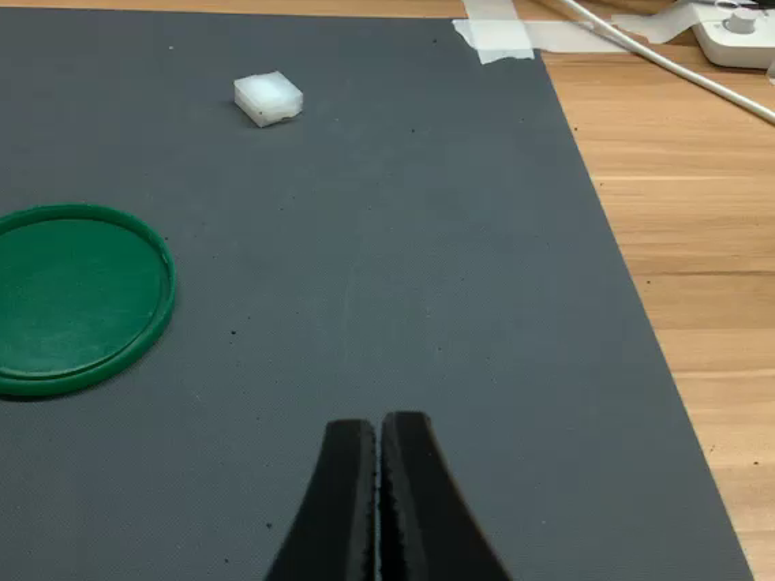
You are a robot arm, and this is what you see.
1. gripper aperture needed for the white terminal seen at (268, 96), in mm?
Roughly 29 mm.
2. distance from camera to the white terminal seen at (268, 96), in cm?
It's about 37.3 cm away.
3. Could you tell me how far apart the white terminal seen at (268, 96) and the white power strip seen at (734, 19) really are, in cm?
I get 25.0 cm.
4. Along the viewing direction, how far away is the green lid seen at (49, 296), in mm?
Its depth is about 295 mm.
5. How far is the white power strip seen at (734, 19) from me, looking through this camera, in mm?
It's 434 mm away.
